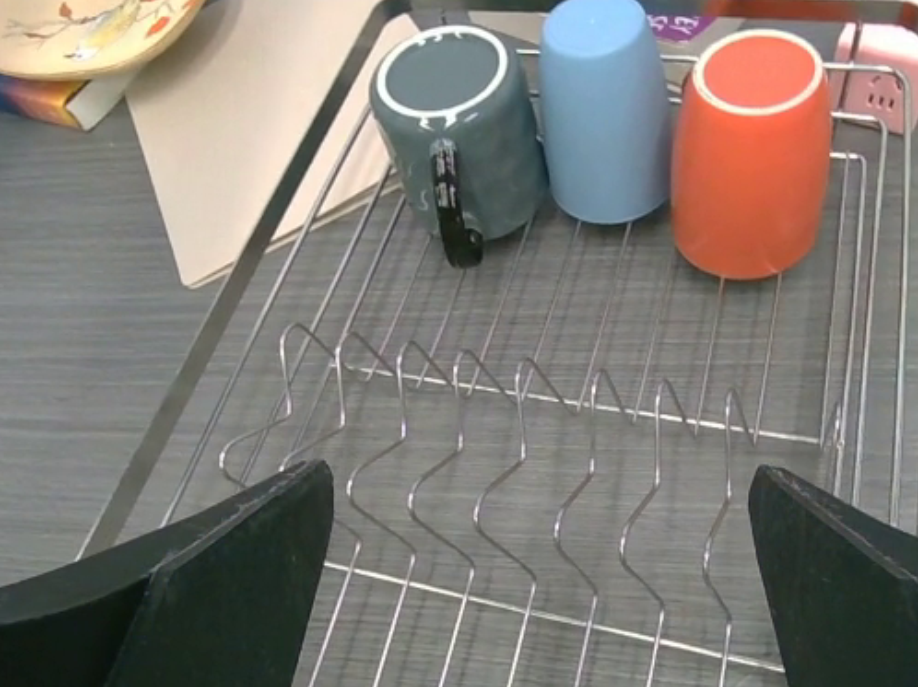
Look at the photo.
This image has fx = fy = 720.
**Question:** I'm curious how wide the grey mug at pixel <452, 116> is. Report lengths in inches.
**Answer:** About 3.3 in

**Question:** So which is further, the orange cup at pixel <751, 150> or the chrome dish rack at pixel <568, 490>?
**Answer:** The chrome dish rack

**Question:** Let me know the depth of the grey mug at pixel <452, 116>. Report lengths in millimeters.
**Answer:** About 363 mm

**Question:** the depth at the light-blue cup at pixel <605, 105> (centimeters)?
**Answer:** About 36.5 cm

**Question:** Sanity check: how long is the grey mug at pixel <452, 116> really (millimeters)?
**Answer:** About 121 mm

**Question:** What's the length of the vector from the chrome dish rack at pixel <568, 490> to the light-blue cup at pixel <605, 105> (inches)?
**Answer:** About 7.8 in

